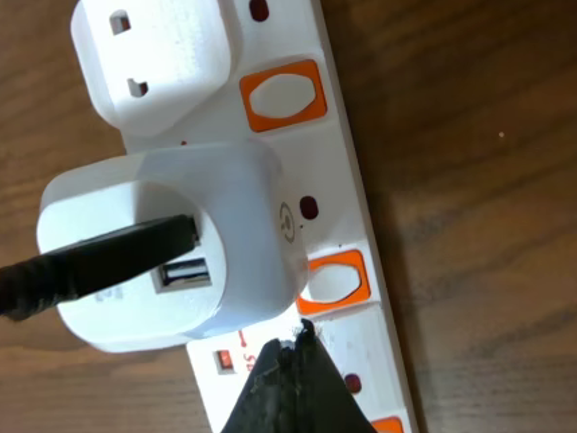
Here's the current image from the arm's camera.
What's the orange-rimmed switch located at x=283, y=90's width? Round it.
~0.02 m.
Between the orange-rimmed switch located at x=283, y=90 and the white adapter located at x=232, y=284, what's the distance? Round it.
~0.06 m.
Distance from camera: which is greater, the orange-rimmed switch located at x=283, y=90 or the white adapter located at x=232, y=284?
The orange-rimmed switch.
